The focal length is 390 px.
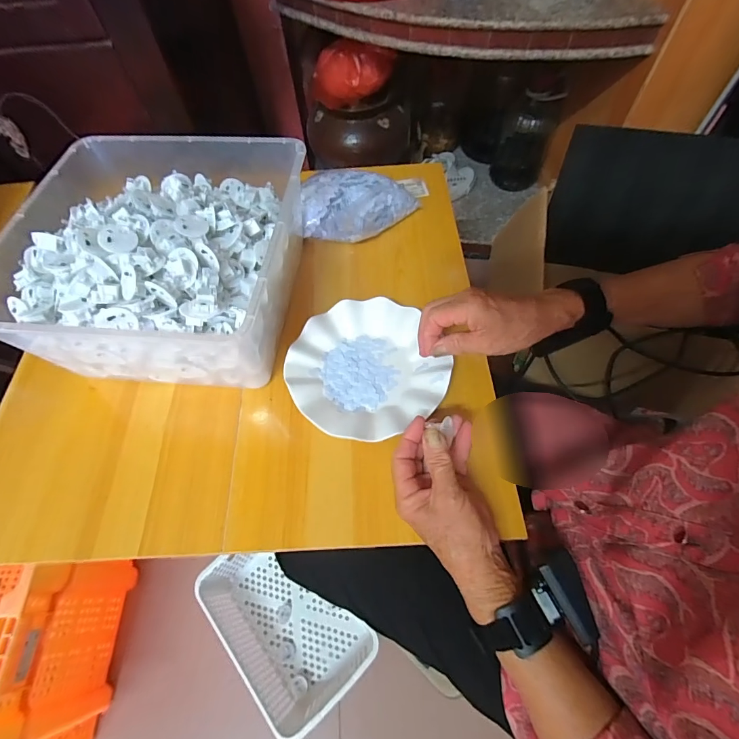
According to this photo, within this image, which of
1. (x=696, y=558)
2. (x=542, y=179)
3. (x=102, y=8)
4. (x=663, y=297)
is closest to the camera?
(x=696, y=558)

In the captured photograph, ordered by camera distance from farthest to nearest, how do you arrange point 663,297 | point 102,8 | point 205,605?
point 205,605 > point 102,8 > point 663,297

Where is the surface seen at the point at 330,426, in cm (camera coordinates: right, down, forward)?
(-4.2, 6.1, 41.6)

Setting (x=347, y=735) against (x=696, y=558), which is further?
(x=347, y=735)

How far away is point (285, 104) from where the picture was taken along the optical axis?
1.226 m

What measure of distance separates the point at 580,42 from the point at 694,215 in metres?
0.397

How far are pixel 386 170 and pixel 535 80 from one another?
2.591ft

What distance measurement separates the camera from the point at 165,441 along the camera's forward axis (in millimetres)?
442

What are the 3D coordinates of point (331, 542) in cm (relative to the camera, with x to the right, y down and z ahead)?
(-3.7, 16.9, 38.0)

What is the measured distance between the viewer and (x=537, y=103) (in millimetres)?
1070

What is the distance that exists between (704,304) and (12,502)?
725 mm

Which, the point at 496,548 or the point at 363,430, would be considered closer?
the point at 496,548

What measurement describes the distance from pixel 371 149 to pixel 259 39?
40.7 centimetres

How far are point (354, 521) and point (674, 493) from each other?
0.275 m

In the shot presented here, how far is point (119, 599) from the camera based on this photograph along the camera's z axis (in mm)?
777

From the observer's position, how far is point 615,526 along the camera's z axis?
33.0 cm

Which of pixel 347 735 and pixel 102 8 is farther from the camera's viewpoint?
pixel 347 735

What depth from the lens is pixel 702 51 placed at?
72.8cm

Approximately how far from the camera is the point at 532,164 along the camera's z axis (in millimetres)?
1191

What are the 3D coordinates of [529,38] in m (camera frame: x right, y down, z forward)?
(0.305, -0.633, 0.742)

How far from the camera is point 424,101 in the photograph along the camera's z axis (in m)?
1.231

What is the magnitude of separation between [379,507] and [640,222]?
71.2 centimetres

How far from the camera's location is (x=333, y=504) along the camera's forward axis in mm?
396
